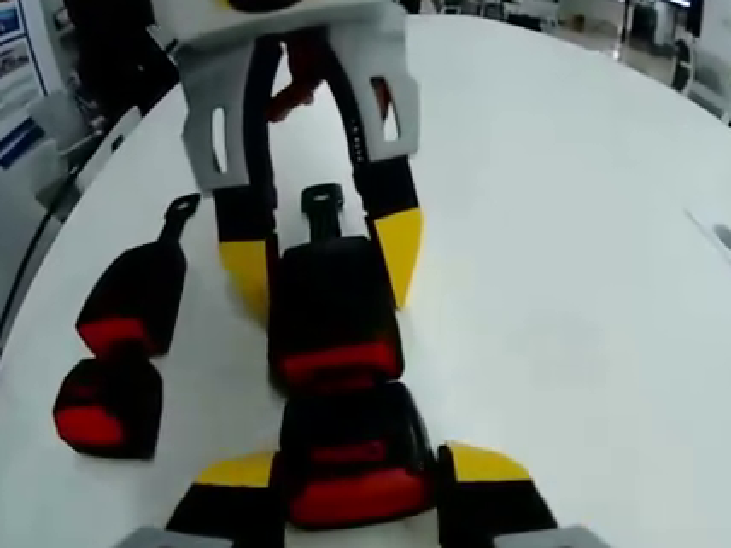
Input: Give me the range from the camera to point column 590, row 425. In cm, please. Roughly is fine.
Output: I'd estimate 12 cm.
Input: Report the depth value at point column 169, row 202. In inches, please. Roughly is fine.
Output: I'd estimate 11 in.
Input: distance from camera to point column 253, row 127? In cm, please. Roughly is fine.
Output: Roughly 14 cm.
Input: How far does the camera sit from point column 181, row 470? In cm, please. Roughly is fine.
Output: I'd say 12 cm.
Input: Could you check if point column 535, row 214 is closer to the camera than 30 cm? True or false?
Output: True.
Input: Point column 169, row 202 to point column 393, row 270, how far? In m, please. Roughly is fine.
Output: About 0.22 m.
